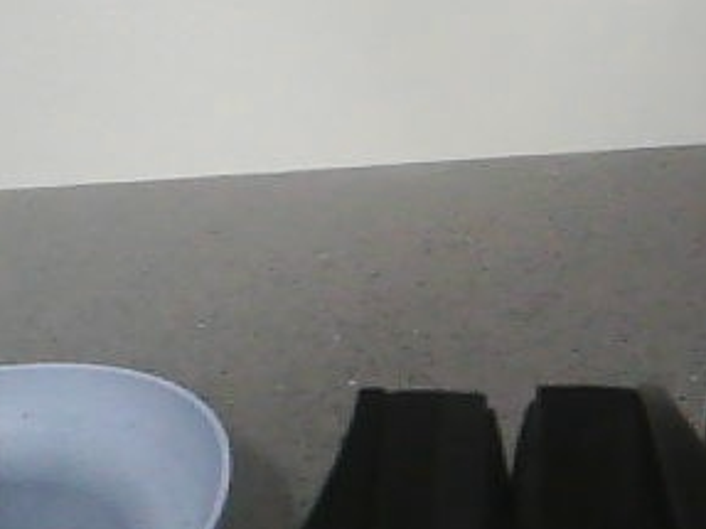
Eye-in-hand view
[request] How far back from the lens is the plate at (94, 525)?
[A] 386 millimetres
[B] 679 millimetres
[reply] A
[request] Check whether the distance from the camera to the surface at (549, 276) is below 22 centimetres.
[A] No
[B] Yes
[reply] A
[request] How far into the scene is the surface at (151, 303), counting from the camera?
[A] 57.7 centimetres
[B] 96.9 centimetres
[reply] A
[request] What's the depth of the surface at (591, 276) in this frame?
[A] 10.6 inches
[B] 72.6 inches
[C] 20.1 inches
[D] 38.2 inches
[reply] C
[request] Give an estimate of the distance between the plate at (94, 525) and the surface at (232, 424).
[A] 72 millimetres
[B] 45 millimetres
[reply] A
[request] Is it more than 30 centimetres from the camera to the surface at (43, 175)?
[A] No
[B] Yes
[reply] B
